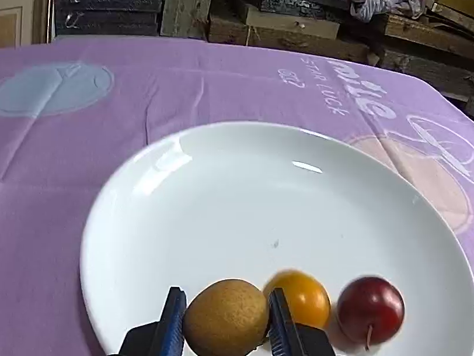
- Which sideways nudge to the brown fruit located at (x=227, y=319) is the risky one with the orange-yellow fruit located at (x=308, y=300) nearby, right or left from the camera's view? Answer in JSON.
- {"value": "right"}
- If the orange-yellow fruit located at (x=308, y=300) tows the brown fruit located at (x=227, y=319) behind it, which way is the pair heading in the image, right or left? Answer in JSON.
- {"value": "right"}
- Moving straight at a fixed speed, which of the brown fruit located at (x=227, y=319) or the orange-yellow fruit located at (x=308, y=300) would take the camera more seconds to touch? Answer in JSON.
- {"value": "the orange-yellow fruit"}
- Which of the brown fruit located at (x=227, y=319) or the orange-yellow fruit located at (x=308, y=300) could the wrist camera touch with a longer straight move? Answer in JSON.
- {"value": "the orange-yellow fruit"}
